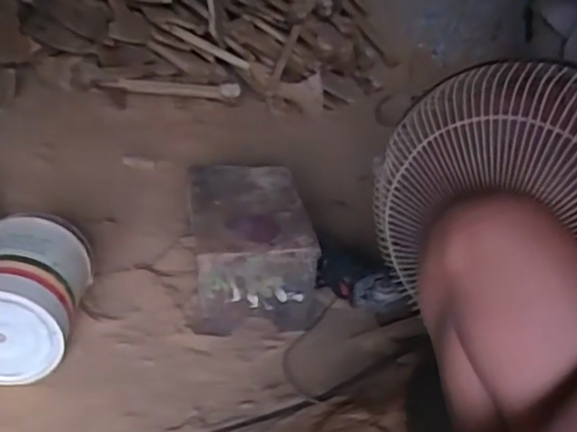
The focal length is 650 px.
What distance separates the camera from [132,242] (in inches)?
49.45

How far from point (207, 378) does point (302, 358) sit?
6.20 inches

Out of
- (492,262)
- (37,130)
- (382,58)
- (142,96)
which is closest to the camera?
(492,262)

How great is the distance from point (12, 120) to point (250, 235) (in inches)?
33.18

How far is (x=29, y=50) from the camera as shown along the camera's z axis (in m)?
1.670

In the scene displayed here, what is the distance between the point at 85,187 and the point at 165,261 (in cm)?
32.4

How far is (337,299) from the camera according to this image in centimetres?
117.1

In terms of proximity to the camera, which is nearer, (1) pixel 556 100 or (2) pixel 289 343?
(1) pixel 556 100

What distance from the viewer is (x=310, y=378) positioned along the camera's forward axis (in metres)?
1.008

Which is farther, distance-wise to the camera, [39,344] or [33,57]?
[33,57]

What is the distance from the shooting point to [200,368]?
3.307 feet

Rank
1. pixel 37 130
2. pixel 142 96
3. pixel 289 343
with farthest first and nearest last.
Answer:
pixel 142 96, pixel 37 130, pixel 289 343

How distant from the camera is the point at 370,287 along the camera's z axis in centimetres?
110.6

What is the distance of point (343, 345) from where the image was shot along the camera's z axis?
1.074m

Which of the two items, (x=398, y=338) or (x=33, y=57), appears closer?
(x=398, y=338)

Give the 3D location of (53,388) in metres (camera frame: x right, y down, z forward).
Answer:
(-0.338, 0.248, 0.926)

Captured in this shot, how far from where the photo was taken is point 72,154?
4.875ft

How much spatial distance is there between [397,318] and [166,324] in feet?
1.272

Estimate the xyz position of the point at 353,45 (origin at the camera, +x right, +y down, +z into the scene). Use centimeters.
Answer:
(19.7, -52.1, 198.9)

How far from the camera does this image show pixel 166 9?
5.461 ft

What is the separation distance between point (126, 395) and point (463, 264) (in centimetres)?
63.6

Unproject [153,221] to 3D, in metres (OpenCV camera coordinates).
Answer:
(-0.280, 0.012, 1.338)

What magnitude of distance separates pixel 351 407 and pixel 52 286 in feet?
1.524
